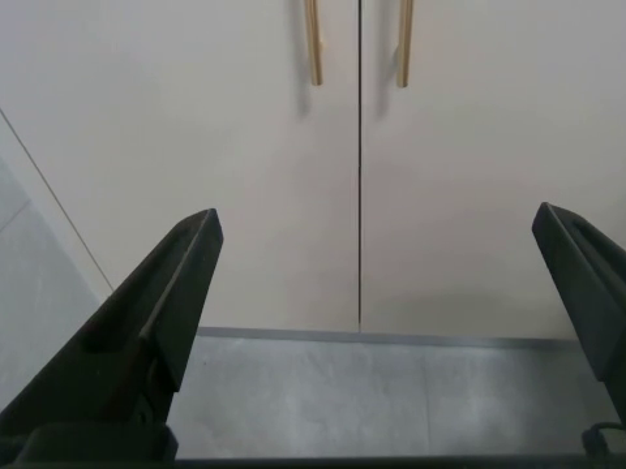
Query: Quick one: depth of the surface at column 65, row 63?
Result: approximately 16.7 inches
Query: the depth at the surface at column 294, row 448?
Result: approximately 26.6 inches
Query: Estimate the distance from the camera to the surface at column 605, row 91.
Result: approximately 14.6 inches
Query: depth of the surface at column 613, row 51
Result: approximately 13.7 inches
